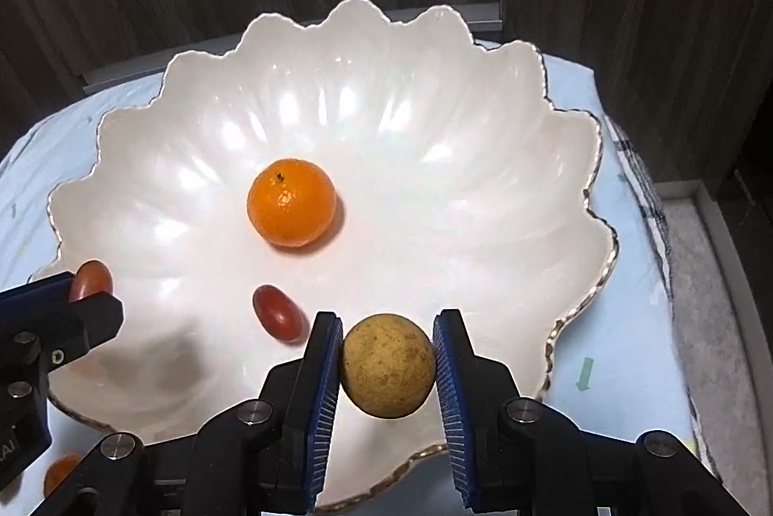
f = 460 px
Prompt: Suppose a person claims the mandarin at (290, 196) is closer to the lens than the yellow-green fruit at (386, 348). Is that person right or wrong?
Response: Wrong

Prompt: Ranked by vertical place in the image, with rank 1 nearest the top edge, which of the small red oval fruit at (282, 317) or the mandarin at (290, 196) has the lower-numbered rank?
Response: The mandarin

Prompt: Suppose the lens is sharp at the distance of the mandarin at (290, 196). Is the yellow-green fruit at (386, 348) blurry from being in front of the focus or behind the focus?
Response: In front of the focus

